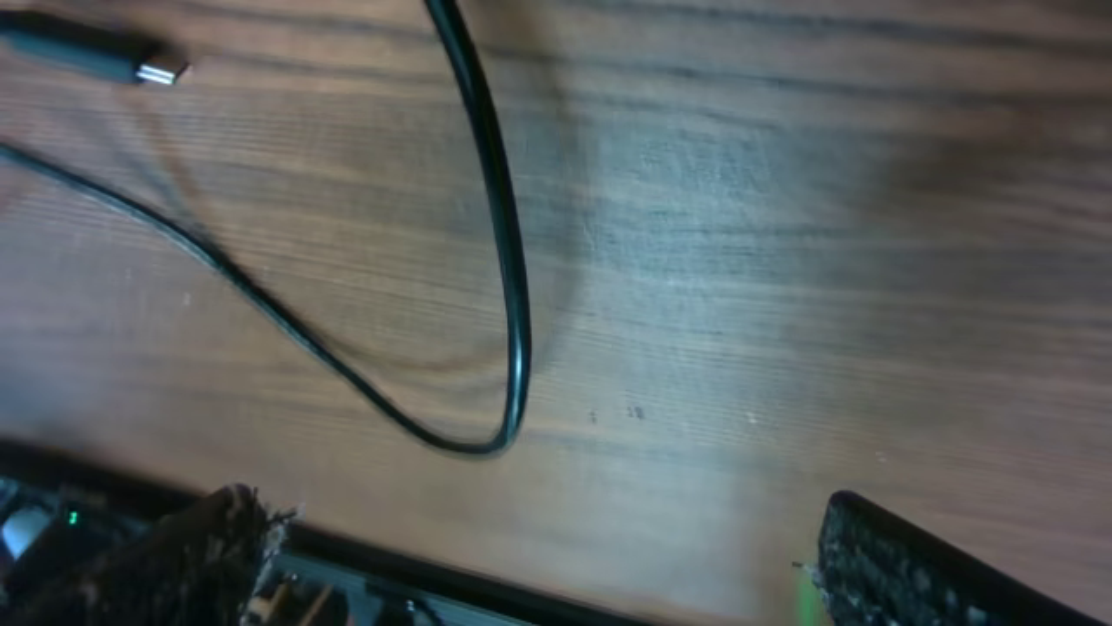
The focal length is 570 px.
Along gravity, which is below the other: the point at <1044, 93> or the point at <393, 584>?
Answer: the point at <1044, 93>
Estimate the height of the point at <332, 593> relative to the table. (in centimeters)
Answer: 3.0 cm
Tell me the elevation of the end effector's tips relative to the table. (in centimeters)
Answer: 6.5 cm
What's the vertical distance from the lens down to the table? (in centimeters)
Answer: 10.1 cm
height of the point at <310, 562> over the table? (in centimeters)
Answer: 2.1 cm
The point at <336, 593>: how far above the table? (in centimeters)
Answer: 2.9 cm
